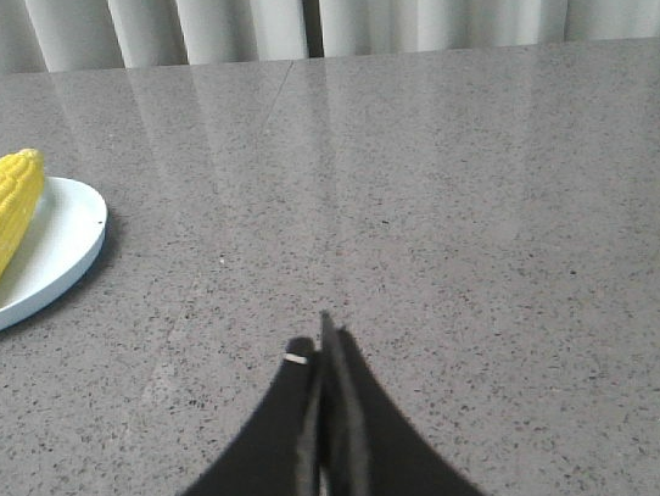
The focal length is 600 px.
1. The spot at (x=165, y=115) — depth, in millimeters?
627 millimeters
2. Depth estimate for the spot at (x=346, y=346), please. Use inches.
4 inches
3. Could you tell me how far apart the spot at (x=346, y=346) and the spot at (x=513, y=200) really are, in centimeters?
36 centimeters
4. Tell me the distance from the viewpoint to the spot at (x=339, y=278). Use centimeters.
38 centimeters
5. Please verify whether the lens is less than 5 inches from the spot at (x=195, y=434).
no
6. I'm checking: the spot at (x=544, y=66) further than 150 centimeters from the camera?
no
